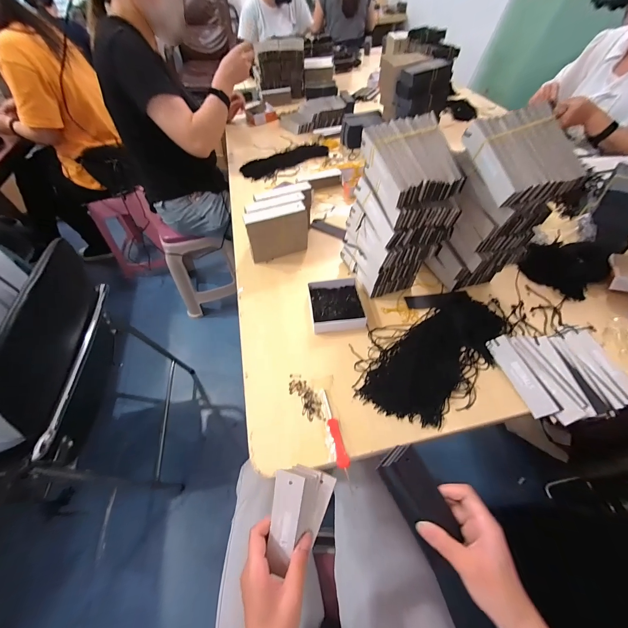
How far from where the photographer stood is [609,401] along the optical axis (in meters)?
0.400

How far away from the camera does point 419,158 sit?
0.383 m

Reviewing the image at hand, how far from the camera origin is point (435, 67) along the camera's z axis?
0.838 m

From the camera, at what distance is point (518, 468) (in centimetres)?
95.9

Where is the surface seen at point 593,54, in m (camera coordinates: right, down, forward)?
(0.948, -0.883, 0.959)

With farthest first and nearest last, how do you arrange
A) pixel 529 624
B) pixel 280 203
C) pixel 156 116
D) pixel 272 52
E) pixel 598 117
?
pixel 272 52 → pixel 598 117 → pixel 156 116 → pixel 280 203 → pixel 529 624

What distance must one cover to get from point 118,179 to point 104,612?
1564 mm

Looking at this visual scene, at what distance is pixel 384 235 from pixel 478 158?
16.6cm

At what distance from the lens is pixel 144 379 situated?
1.292 m

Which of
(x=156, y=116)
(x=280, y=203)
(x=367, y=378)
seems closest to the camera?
(x=367, y=378)

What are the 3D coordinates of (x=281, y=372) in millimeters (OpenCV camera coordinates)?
(-53, 96, 464)

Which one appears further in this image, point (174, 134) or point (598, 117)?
point (598, 117)

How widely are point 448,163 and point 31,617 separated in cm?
157.7

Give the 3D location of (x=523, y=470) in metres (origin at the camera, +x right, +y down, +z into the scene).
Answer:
(0.708, 0.530, 0.955)

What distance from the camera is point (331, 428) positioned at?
0.407 meters

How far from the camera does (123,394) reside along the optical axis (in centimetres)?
121.2

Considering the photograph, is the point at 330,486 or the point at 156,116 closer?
the point at 330,486

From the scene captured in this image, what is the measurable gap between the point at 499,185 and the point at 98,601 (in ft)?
4.886

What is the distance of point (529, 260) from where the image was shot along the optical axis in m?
0.577

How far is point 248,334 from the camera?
0.511 metres

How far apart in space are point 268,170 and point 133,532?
49.96 inches

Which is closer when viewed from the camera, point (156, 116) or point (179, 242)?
point (156, 116)

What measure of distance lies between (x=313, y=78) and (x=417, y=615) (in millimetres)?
1718
